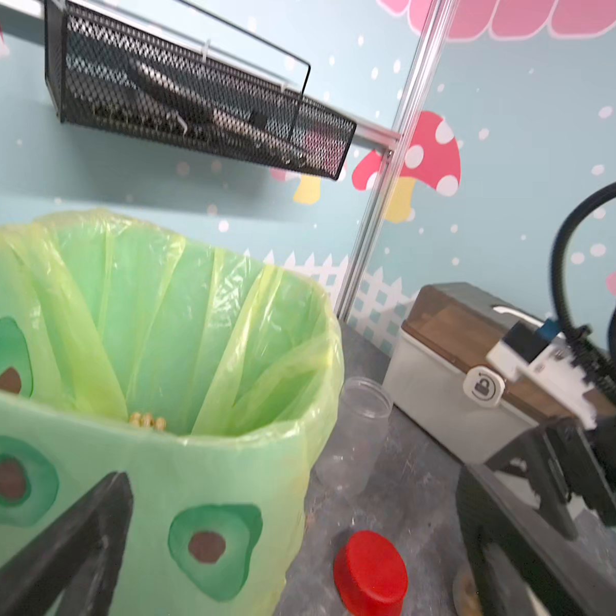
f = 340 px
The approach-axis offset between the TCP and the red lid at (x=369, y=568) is 12.7 centimeters.
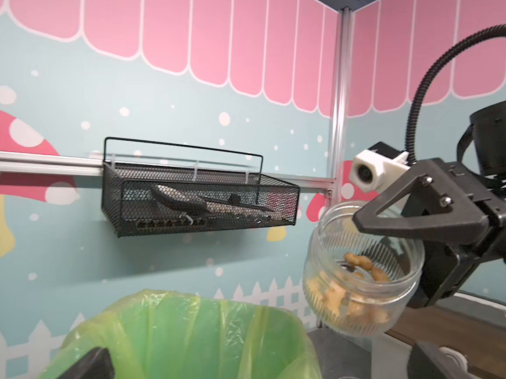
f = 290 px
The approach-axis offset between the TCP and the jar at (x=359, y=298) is 8.0 centimeters.
